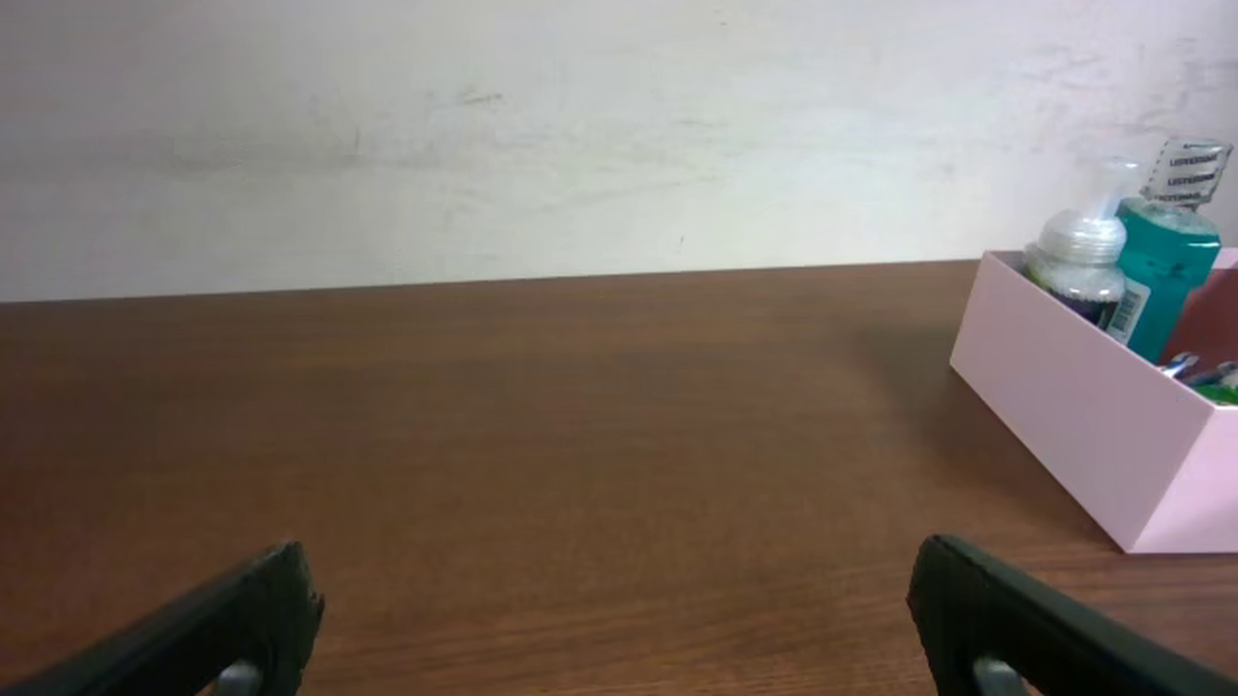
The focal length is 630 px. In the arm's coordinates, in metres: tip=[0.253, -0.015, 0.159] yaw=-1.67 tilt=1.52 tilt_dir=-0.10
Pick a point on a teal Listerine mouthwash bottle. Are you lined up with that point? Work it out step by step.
Teal Listerine mouthwash bottle: pixel (1171, 250)
Spot straight below the gripper: below the image
Gap right in the image ≈ 0.315 m
Gap up in the image ≈ 0.275 m
Image right, in the arm's axes = (cos(yaw), sin(yaw)) = (cos(-1.67), sin(-1.67)) = (-0.099, -0.995)
Image up, in the arm's axes = (-sin(yaw), cos(yaw)) = (0.995, -0.099)
Move = gap right × image right + gap up × image up = 0.315 × (-0.099, -0.995) + 0.275 × (0.995, -0.099) = (0.242, -0.341) m
Target = tip + move = (0.253, -0.015) + (0.242, -0.341) = (0.495, -0.356) m
Distance to move = √(0.242² + (-0.341)²) = 0.418 m
Lined up (within 0.02 m)? 0.418 ≥ 0.02, so no
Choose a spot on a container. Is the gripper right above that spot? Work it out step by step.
Container: pixel (1132, 441)
Spot straight below the gripper: below the image
Gap right in the image ≈ 0.259 m
Gap up in the image ≈ 0.187 m
Image right, in the arm's axes = (cos(yaw), sin(yaw)) = (cos(-1.67), sin(-1.67)) = (-0.099, -0.995)
Image up, in the arm's axes = (-sin(yaw), cos(yaw)) = (0.995, -0.099)
Move = gap right × image right + gap up × image up = 0.259 × (-0.099, -0.995) + 0.187 × (0.995, -0.099) = (0.160, -0.276) m
Target = tip + move = (0.253, -0.015) + (0.160, -0.276) = (0.413, -0.291) m
Distance to move = √(0.160² + (-0.276)²) = 0.319 m
Lined up (within 0.02 m)? 0.319 ≥ 0.02, so no
